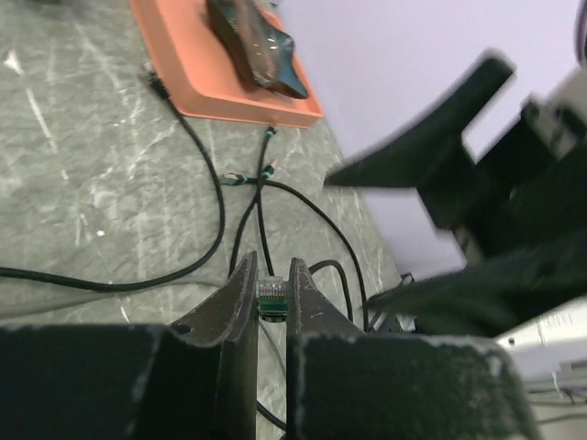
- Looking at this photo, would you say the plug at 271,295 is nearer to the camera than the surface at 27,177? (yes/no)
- Yes.
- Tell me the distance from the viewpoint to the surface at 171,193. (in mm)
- Around 380 millimetres.
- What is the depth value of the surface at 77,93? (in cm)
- Around 34 centimetres.
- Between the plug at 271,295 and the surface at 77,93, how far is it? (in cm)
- Around 34 centimetres.
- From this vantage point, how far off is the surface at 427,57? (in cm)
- Around 72 centimetres.
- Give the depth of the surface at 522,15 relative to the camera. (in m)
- Around 0.63 metres.
